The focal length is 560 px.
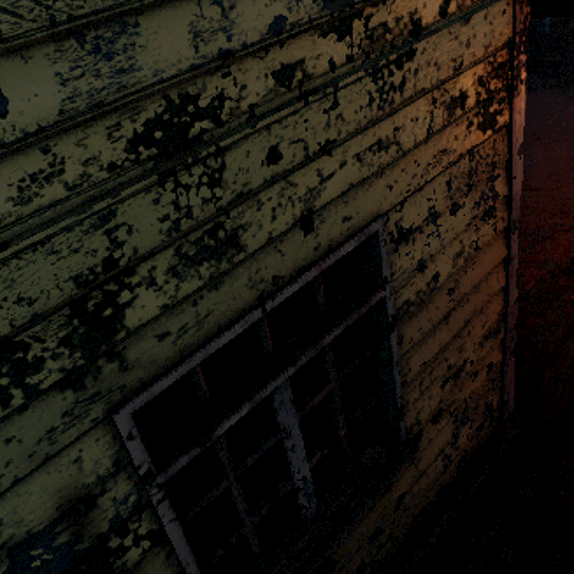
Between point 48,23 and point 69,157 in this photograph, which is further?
point 69,157

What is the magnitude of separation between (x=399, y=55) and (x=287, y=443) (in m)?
1.72

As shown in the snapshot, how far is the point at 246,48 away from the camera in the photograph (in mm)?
1717

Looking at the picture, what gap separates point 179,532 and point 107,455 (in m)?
0.51

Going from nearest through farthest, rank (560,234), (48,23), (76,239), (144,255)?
(48,23), (76,239), (144,255), (560,234)

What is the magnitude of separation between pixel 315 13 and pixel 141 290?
1.10 metres

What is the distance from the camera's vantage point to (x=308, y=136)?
2.03m

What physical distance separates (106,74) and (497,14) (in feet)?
6.88

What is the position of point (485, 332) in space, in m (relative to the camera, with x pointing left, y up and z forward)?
(-1.26, -0.28, 3.76)

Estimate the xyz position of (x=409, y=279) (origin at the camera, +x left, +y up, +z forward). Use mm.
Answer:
(-600, 42, 2879)

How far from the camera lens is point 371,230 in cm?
244

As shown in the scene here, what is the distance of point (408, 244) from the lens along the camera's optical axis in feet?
9.09

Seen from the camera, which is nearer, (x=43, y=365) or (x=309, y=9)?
(x=43, y=365)

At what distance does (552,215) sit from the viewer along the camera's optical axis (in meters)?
8.73

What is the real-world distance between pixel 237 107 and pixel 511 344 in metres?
3.01

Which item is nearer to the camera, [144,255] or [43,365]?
[43,365]

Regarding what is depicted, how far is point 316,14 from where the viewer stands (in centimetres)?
189

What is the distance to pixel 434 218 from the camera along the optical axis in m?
2.89

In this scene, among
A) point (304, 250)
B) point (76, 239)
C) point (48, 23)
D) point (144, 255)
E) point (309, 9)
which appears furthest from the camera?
point (304, 250)

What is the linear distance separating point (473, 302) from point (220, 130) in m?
2.24

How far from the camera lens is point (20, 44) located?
124 centimetres

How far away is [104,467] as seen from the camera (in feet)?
5.87

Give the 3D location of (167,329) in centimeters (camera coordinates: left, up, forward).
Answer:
(40, -14, 183)
